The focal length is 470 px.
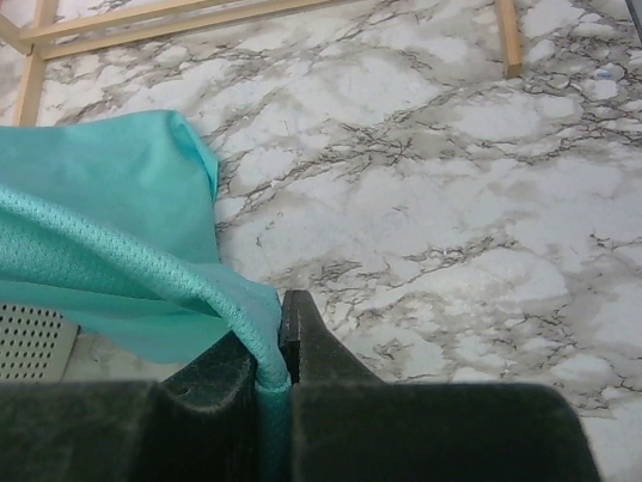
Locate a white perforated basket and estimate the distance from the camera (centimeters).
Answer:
(22, 339), 42.5 centimeters

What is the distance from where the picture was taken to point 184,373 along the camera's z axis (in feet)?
0.27

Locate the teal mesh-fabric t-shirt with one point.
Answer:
(77, 190)

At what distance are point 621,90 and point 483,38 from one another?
14.0 cm

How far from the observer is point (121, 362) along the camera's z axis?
0.49 m

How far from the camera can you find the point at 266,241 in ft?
1.60

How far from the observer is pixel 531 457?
3.2 cm

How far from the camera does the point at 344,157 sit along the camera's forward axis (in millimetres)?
494

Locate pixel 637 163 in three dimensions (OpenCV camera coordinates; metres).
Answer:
(0.284, -0.070, 0.427)

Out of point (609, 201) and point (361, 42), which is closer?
point (609, 201)

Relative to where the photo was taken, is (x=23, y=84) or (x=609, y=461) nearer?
(x=609, y=461)

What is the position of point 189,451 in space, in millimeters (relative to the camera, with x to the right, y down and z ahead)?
(-12, 19, 41)

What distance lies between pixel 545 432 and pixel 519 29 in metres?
0.54

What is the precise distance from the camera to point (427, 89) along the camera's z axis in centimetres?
49.3

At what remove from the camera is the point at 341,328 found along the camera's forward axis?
0.45 metres

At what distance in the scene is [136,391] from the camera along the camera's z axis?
0.03 metres

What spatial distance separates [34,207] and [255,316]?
55 mm

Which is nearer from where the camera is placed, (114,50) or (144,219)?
(144,219)

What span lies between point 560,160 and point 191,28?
45.2 cm
